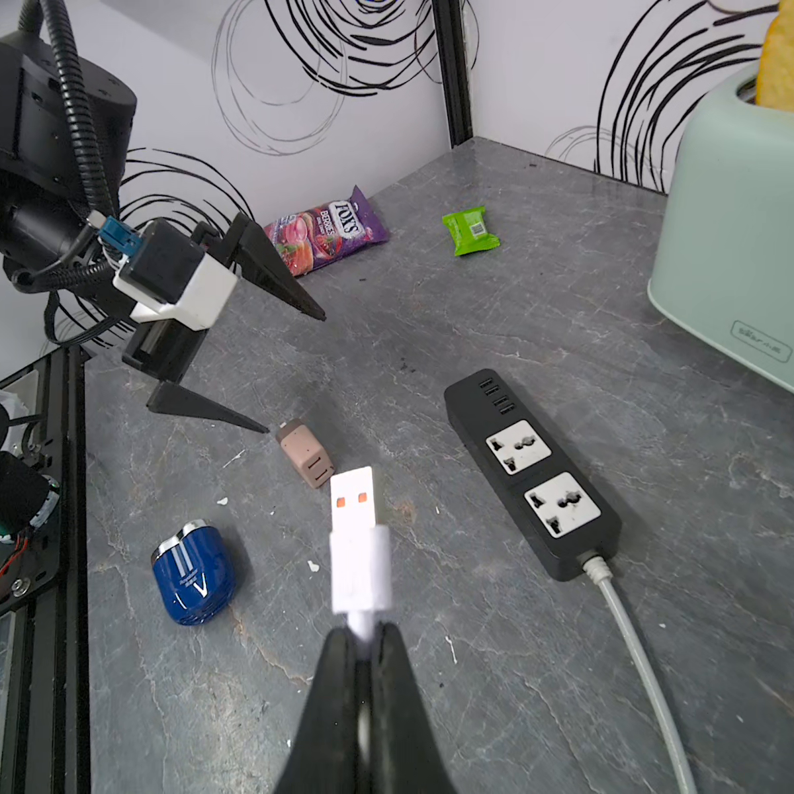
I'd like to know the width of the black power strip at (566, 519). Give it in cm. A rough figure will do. about 5 cm
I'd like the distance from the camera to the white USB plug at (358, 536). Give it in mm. about 94 mm
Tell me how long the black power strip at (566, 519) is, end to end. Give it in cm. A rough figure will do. about 16 cm
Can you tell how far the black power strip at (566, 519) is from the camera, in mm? about 281 mm
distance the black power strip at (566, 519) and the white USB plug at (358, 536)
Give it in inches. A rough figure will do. about 9 in
